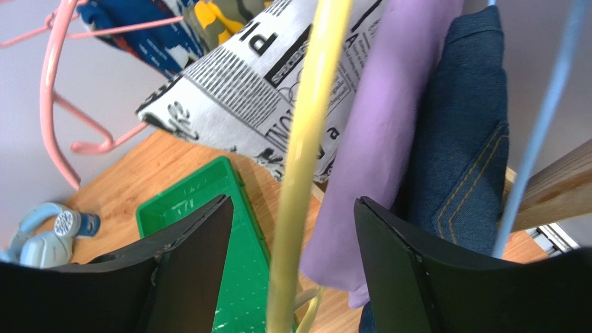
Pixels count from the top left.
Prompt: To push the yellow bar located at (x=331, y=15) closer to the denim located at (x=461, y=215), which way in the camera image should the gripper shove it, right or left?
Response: Right.

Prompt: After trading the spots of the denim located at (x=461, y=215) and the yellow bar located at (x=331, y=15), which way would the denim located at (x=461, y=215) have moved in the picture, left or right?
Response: Left.

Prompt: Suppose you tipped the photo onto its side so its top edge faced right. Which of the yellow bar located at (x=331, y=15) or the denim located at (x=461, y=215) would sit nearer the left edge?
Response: The denim.

